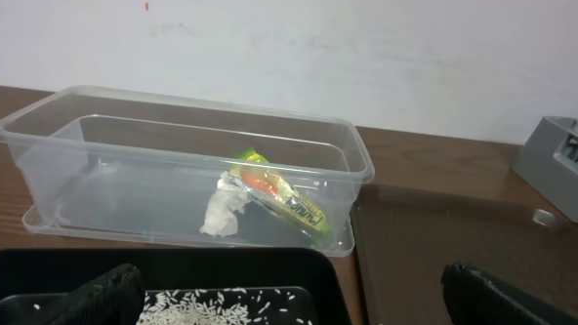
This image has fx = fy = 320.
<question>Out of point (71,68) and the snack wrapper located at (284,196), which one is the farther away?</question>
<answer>Probably point (71,68).</answer>
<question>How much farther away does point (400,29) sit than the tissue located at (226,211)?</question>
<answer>It's 9.4 inches farther away.</answer>
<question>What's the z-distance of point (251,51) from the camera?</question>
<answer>Close to 21.2 inches.</answer>
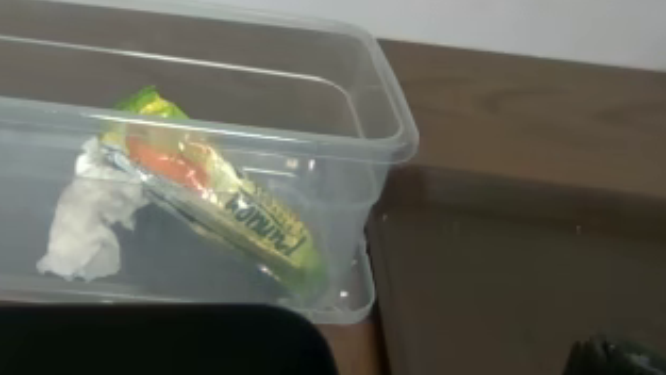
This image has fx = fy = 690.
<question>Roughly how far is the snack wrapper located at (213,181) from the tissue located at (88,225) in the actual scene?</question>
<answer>~2.3 inches</answer>
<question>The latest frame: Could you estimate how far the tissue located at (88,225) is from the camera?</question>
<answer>I'd estimate 11.1 inches.</answer>
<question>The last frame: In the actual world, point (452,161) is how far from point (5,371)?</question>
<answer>~12.3 inches</answer>
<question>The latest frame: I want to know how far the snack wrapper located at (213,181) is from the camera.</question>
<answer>10.8 inches.</answer>
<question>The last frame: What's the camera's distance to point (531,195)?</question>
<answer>It's about 17.6 inches away.</answer>
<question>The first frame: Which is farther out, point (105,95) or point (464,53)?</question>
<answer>Probably point (464,53).</answer>
